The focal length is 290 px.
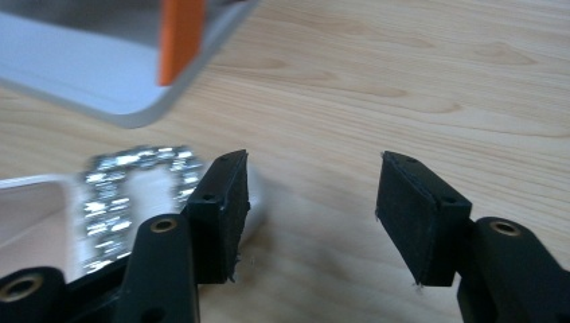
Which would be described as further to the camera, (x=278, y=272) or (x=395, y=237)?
(x=278, y=272)

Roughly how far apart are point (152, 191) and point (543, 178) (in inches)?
7.58

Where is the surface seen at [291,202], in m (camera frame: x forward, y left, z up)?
(0.150, -0.003, -0.021)

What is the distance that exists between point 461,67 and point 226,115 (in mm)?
164

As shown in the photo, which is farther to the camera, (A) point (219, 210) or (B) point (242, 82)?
(B) point (242, 82)

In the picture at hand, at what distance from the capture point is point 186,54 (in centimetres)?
18.7

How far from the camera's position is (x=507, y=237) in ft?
0.197

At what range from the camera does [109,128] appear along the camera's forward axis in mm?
181

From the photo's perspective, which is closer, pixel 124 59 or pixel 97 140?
pixel 97 140

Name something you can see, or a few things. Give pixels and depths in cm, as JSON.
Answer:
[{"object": "sparkly strap", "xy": [106, 207], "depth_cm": 11.0}]

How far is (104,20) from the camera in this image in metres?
0.234

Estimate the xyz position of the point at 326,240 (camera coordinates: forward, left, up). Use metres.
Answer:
(0.139, -0.020, -0.038)

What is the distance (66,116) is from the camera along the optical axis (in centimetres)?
18.7

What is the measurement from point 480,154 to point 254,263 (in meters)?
0.136

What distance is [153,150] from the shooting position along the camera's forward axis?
0.124 meters

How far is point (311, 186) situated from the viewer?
15.5 centimetres

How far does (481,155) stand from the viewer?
16.2 centimetres
